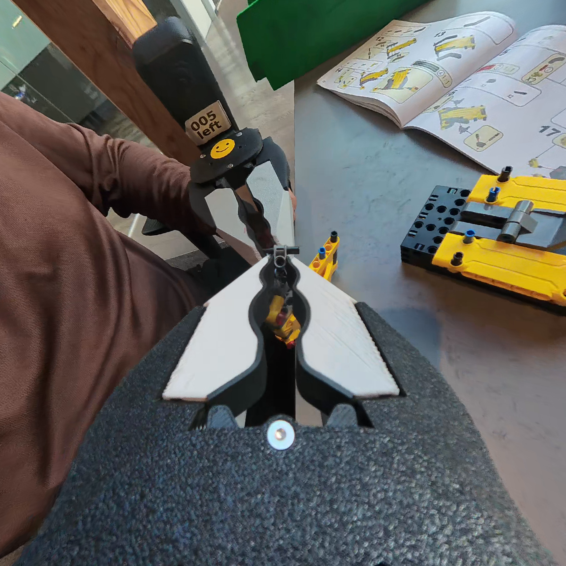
[INFO] measured depth of the spot at pixel (506, 33): 222 mm
[INFO] nearer to lens (the spot at pixel (516, 207) / the spot at pixel (378, 136)): the spot at pixel (516, 207)
[INFO] deeper of the spot at pixel (44, 17) and the spot at pixel (338, 66): the spot at pixel (44, 17)
[INFO] closest to lens, the spot at pixel (183, 86) or the spot at pixel (131, 26): the spot at pixel (183, 86)
[INFO] the spot at pixel (44, 17) ↔ the spot at pixel (183, 86) distance: 709 mm
